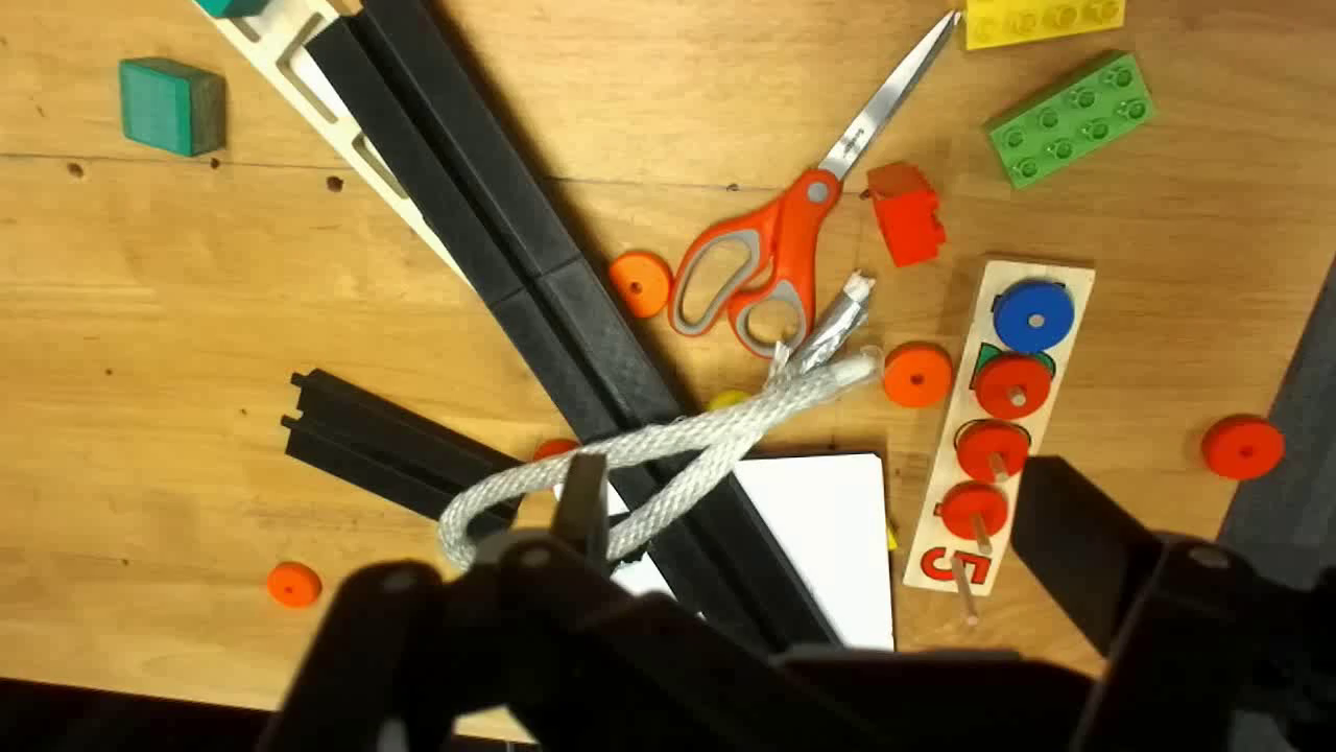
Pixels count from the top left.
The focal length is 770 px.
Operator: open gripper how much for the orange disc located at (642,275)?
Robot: My estimate is 3.1 centimeters.
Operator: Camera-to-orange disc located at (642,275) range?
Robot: It's roughly 41.9 centimeters from the lens.
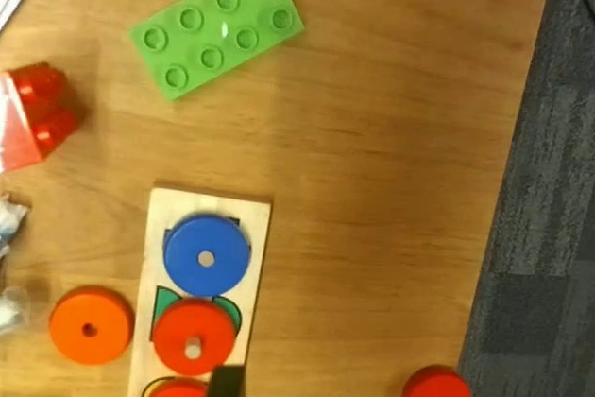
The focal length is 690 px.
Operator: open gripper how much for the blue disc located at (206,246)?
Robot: My estimate is 3.8 centimeters.
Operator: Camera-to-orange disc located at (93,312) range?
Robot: It's roughly 32.1 centimeters from the lens.
